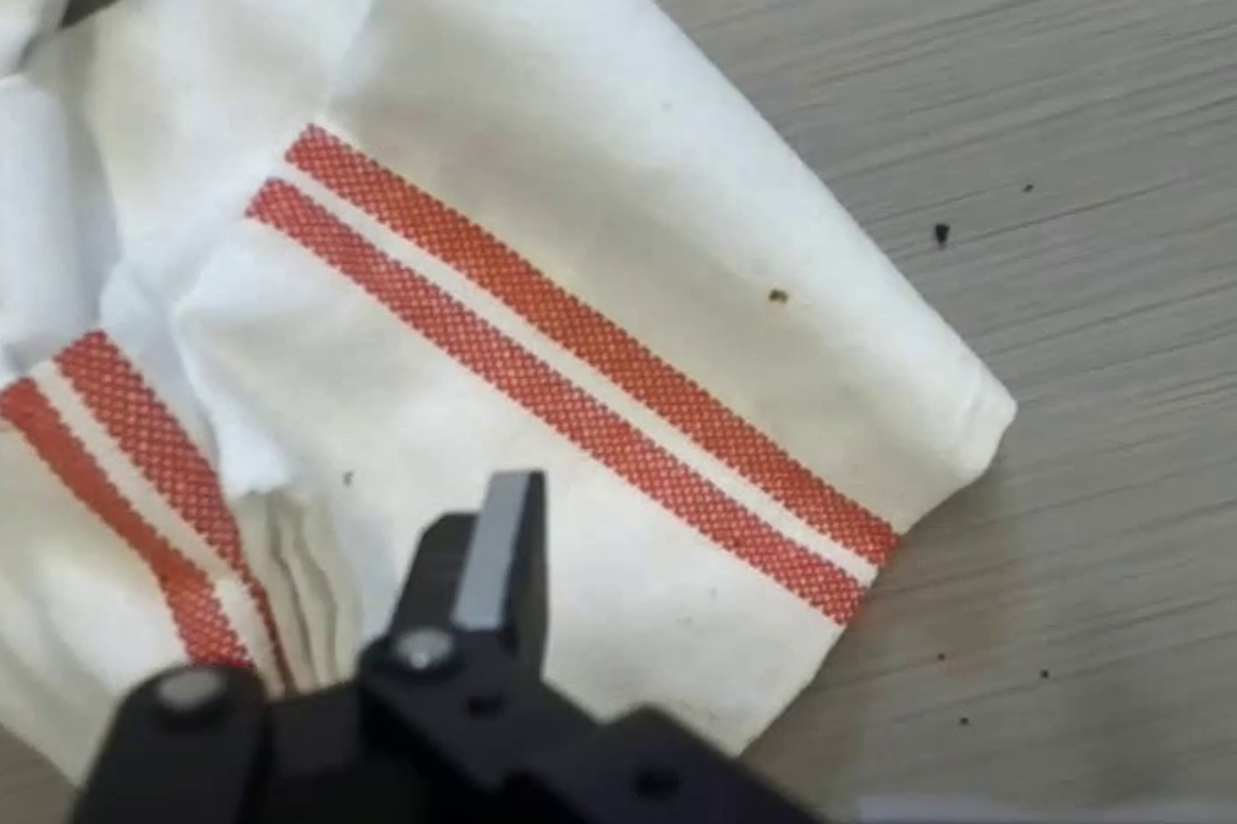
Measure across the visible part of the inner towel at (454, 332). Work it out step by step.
Actual size ~ 17.7 cm
Endpoints: (19, 737), (726, 80)
Size in the image = sqrt((726 - 19)**2 + (737 - 80)**2) = 965 px
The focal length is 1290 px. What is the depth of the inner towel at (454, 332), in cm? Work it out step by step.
Depth = focal length * actual size / size in the image = 1290 * 17.7 / 965 = 23.7 cm
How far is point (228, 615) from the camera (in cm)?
20.7
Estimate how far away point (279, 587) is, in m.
0.206
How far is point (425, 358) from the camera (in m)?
0.241
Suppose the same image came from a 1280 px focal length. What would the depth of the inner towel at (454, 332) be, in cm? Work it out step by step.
Depth = focal length * actual size / size in the image = 1280 * 17.7 / 965 = 23.5 cm
